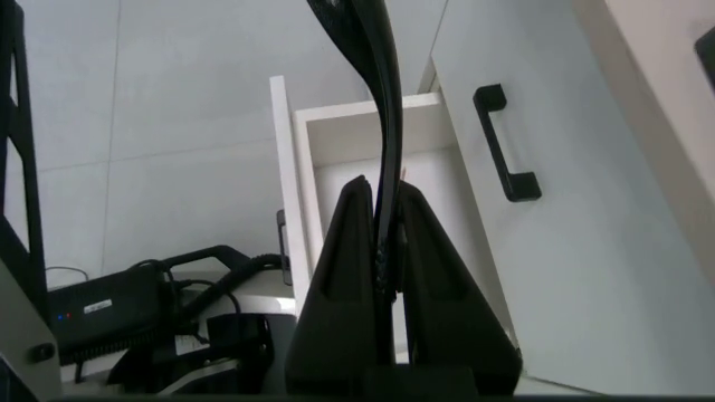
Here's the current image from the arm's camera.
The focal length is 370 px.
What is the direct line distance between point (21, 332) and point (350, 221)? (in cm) Approximately 19.3 cm.
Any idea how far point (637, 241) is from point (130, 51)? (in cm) Approximately 138.3 cm.
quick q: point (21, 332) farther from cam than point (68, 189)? No.
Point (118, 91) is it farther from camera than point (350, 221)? Yes.
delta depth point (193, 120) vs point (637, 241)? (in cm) Approximately 86.2 cm.
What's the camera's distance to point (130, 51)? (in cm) Approximately 114.0 cm.
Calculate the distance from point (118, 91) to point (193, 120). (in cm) Approximately 27.8 cm.
